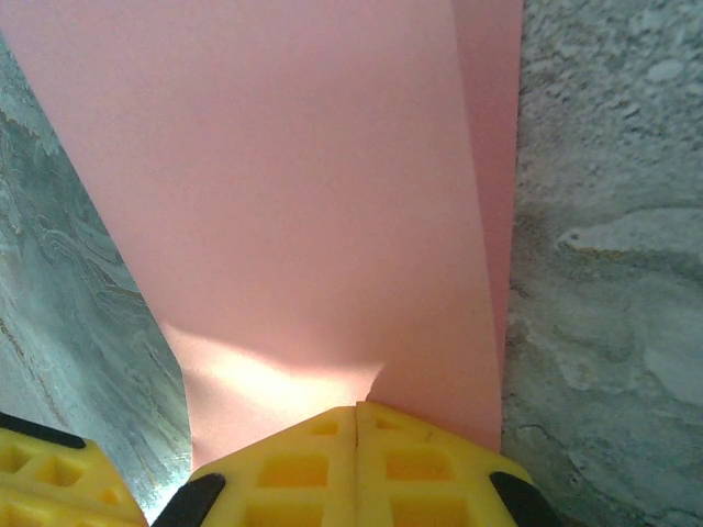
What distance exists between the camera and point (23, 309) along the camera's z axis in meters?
0.223

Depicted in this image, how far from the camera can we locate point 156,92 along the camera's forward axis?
0.352ft

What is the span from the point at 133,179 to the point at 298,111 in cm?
7.0

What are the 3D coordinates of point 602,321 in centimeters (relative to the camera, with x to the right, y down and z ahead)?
(3.7, 0.8, 6.3)

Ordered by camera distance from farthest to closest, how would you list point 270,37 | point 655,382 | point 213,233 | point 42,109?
point 42,109 → point 213,233 → point 270,37 → point 655,382

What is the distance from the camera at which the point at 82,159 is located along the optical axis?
14.6 cm

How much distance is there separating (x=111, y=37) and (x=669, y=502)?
156 millimetres

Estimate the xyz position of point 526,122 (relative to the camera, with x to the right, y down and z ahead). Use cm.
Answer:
(2.6, -2.1, 6.3)

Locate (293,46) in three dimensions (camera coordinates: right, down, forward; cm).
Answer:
(-1.1, -4.0, 7.8)

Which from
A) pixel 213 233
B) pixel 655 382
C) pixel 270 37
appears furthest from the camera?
pixel 213 233

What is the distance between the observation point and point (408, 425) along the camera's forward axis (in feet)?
0.260

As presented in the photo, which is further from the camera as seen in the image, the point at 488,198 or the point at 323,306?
the point at 323,306

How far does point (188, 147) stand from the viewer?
10.5cm

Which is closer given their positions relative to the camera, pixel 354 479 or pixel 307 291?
pixel 354 479

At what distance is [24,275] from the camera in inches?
8.33

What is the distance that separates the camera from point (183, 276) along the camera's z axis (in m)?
0.121

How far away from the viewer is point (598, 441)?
0.066 meters

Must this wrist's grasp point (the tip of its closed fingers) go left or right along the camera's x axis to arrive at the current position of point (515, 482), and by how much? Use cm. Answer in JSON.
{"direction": "right", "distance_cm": 2.2}

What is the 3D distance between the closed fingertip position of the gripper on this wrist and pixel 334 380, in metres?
0.011

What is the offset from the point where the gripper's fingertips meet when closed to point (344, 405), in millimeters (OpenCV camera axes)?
(-3, -4, 2)

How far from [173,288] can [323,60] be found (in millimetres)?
82

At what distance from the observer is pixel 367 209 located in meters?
0.079

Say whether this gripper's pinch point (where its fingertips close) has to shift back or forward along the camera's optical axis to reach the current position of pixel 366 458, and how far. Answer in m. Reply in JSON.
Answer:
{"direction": "back", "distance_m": 0.026}

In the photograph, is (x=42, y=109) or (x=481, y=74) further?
(x=42, y=109)

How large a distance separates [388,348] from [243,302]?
4.2cm

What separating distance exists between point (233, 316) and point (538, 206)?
7.8 cm

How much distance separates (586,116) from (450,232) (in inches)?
1.00
